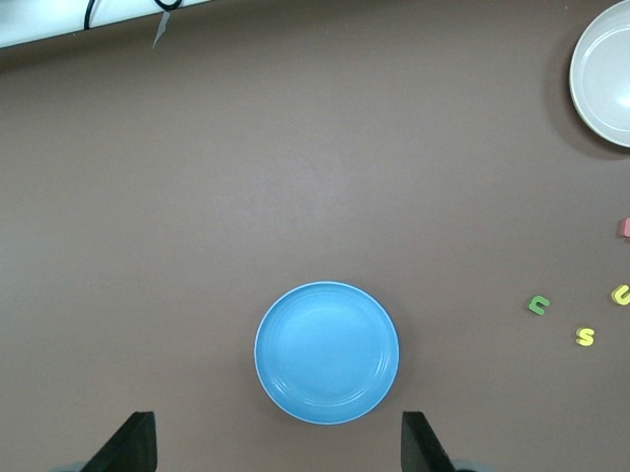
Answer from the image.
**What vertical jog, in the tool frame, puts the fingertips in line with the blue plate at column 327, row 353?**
Down: 10.1 centimeters.

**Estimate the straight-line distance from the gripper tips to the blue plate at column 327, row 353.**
Approximately 42.8 centimeters.

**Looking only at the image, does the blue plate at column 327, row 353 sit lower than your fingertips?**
No.

